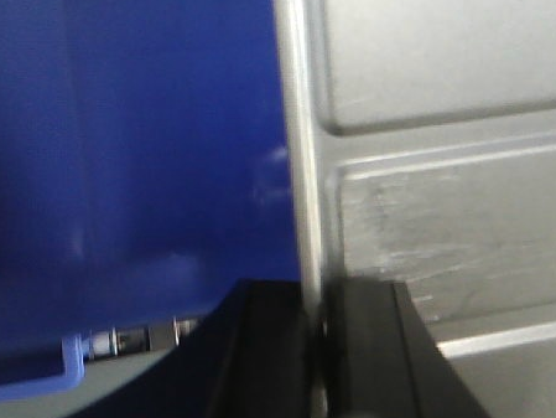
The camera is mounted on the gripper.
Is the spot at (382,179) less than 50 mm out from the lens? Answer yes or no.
no
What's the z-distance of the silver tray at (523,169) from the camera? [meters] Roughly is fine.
about 0.13 m
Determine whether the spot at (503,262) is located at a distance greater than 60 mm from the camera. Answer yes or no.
yes
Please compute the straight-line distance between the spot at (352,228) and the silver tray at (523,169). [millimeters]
about 41 mm
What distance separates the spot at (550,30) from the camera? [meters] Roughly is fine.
about 0.12 m
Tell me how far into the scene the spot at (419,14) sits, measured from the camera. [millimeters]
about 117 mm
